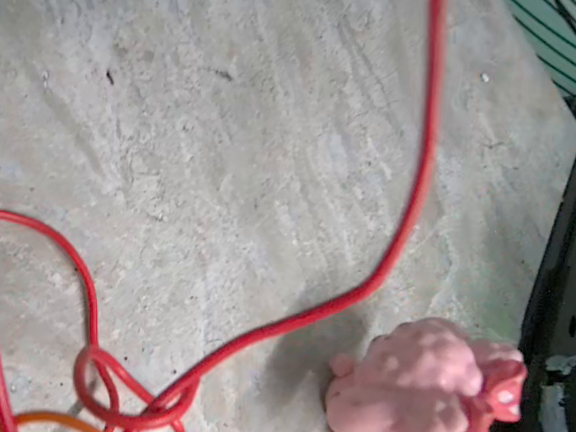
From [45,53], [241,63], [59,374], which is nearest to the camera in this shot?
[59,374]

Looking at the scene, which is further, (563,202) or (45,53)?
(563,202)

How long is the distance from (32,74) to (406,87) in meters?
0.231

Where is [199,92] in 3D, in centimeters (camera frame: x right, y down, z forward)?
(-4.0, -4.9, 24.2)

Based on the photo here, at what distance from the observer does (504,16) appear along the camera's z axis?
48.6cm

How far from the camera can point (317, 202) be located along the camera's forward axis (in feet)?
0.905

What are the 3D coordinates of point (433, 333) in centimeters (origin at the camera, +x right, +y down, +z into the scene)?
(4.9, 4.0, 22.1)

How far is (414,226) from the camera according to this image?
325mm

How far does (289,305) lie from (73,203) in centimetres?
10.2

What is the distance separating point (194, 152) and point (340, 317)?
0.316 feet

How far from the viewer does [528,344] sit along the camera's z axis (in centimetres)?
36.9

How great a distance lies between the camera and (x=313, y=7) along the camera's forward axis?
1.039 feet

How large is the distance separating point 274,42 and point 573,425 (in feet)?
0.773

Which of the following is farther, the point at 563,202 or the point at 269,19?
the point at 563,202

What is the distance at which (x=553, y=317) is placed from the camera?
0.379m

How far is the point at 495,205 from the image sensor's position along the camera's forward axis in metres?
0.393

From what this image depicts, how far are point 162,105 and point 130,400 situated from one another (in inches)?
4.28

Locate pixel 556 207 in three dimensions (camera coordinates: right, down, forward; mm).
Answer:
(178, -4, 451)

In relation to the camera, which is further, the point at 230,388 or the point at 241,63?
the point at 241,63

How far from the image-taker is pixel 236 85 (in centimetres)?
25.9

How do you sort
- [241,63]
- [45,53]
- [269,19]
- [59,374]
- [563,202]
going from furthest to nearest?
[563,202], [269,19], [241,63], [45,53], [59,374]

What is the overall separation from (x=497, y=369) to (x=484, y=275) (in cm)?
14.8

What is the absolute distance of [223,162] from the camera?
241 mm
